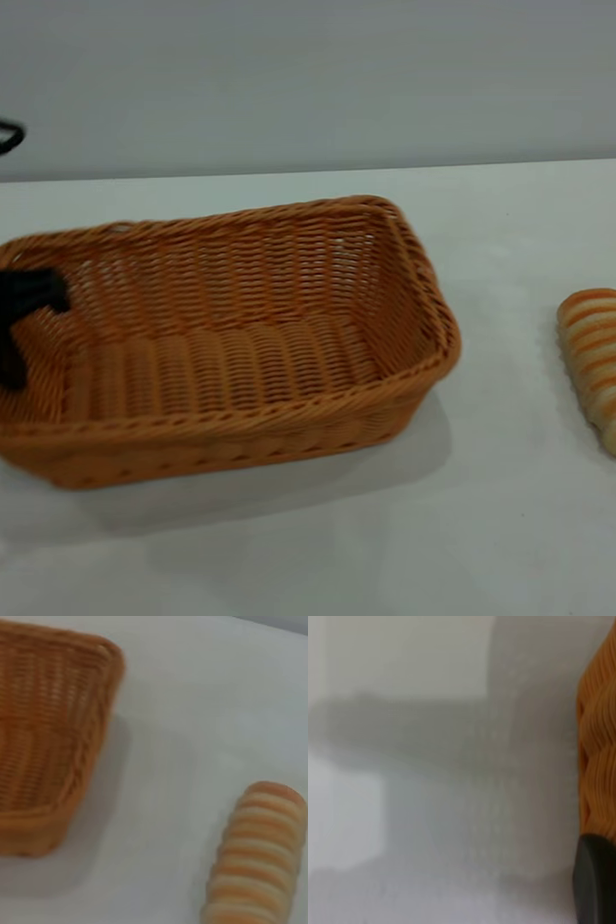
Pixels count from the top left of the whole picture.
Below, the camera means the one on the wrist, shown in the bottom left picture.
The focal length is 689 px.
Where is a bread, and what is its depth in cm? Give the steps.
Pixel: (258, 863)
Opposite edges: (216, 857), (298, 877)
Size in pixels = √((298 - 216)² + (877 - 857)²) = 84 px
Real size ≈ 6.3 cm
Distance = focal length × real size / size in pixels = 689 × 6.3 / 84 = 51.7 cm
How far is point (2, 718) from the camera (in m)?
0.614
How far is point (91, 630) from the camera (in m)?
0.726
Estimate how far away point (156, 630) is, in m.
0.735
